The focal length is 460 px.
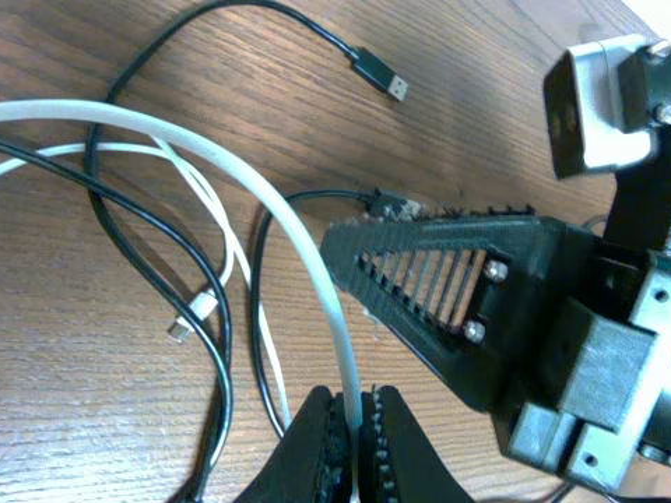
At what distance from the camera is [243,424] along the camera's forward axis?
0.705ft

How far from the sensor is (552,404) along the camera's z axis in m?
0.116

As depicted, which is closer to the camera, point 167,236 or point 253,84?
point 167,236

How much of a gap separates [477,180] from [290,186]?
0.158m

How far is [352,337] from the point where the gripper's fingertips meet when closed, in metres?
0.160

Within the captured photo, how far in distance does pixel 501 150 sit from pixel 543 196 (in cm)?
6.3

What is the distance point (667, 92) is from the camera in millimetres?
128

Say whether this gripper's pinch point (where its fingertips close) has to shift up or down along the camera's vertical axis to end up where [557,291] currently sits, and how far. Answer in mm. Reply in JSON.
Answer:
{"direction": "up", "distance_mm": 22}

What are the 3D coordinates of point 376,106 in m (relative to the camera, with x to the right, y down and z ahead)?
(0.026, -0.091, 0.285)

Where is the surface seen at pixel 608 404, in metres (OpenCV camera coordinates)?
(0.068, 0.038, 0.110)

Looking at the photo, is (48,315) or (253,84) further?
(253,84)

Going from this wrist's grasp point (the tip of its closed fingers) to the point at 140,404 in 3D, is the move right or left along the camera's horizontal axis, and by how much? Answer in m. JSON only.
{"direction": "left", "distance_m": 0.085}

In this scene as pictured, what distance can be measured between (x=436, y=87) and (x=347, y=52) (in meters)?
0.080

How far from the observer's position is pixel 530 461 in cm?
11.6

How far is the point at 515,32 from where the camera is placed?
15.19 inches

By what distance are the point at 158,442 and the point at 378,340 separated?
125 mm

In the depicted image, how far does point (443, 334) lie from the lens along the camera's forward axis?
0.153 meters

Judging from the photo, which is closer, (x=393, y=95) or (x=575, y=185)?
(x=393, y=95)

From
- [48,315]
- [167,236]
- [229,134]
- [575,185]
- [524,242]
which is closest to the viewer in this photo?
[524,242]

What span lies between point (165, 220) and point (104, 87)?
62 millimetres

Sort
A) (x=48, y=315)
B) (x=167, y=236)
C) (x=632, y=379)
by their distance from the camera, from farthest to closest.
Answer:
(x=167, y=236)
(x=48, y=315)
(x=632, y=379)

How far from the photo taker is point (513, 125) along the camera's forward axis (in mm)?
368

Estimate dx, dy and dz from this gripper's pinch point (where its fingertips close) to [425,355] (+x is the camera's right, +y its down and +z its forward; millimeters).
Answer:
(26, 0, 53)

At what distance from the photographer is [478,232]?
140 mm

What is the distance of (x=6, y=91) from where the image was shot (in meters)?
0.179

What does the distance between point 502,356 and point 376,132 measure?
182 millimetres

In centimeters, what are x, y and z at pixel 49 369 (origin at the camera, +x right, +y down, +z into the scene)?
(-10.8, 4.5, 17.6)
